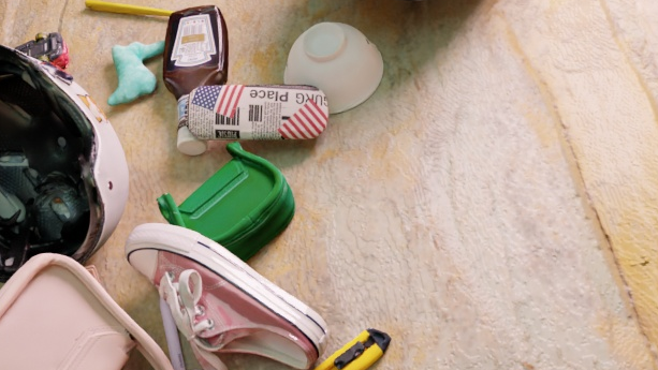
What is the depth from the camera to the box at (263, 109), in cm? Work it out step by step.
Edge pixels: (179, 112), (329, 112)
Actual size across the view ≈ 17.0 cm
Size in the image = 329 - 179 = 150 px
Focal length ≈ 980 px
Distance from the camera = focal length × actual size / size in the image = 980 × 17.0 / 150 = 111.1 cm
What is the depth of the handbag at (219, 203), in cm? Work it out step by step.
Edge pixels: (173, 225), (261, 157)
Actual size across the view ≈ 12.1 cm
Size in the image = √((261 - 173)² + (225 - 157)²) = 111 px
Distance from the camera = focal length × actual size / size in the image = 980 × 12.1 / 111 = 106.8 cm
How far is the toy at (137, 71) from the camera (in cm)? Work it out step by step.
Edge pixels: (132, 42), (132, 101)
Actual size across the view ≈ 7.4 cm
Size in the image = 101 - 42 = 59 px
Distance from the camera = focal length × actual size / size in the image = 980 × 7.4 / 59 = 122.9 cm
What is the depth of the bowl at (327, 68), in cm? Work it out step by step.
Edge pixels: (296, 39), (374, 91)
Actual size across the view ≈ 10.8 cm
Size in the image = √((374 - 296)² + (91 - 39)²) = 94 px
Distance from the camera = focal length × actual size / size in the image = 980 × 10.8 / 94 = 112.6 cm
